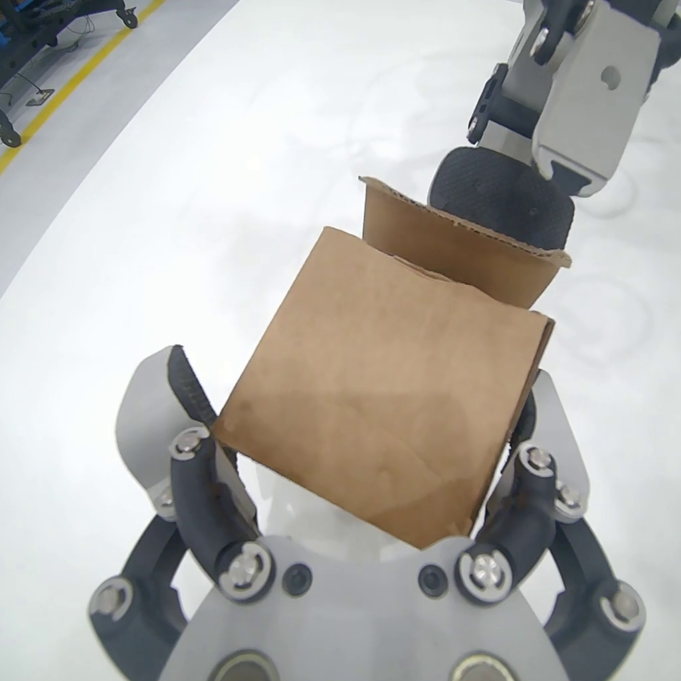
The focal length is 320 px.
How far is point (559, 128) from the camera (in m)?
0.075
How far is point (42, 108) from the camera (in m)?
1.294
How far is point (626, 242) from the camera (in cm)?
22.4
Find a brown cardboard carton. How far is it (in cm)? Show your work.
Location: (383, 388)
Edge pixels: (285, 297), (517, 413)
Apparent span = sqrt((517 - 285)^2 + (413 - 297)^2) = 259 px
Physical span: about 8.6 cm
Distance from the camera = focal length * physical span / apparent span = 320 * 8.6 / 259 = 10.6 cm
